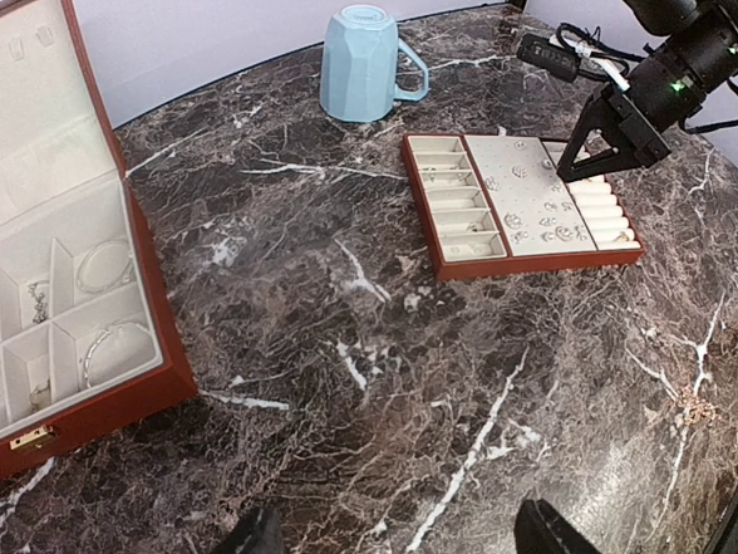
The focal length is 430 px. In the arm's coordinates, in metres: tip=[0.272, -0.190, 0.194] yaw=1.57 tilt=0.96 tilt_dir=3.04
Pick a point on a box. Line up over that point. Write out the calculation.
Box: at (497, 211)
Where the gripper would land: (361, 528)
Error right in the picture ~ 0.110 m
Error up in the picture ~ 0.247 m
Picture right, in the arm's axes = (cos(yaw), sin(yaw)) = (cos(1.57), sin(1.57)) = (0.001, 1.000)
Picture up, in the arm's axes = (-sin(yaw), cos(yaw)) = (-1.000, 0.001)
Move = error right * picture right + error up * picture up = 0.110 * (0.001, 1.000) + 0.247 * (-1.000, 0.001) = (-0.247, 0.110) m
New position = tip + move = (0.272, -0.190) + (-0.247, 0.110) = (0.025, -0.080) m
Length of the move = sqrt((-0.247)**2 + 0.110**2) = 0.270 m
Lined up to begin with (within 0.02 m)? 0.270 >= 0.02, so no
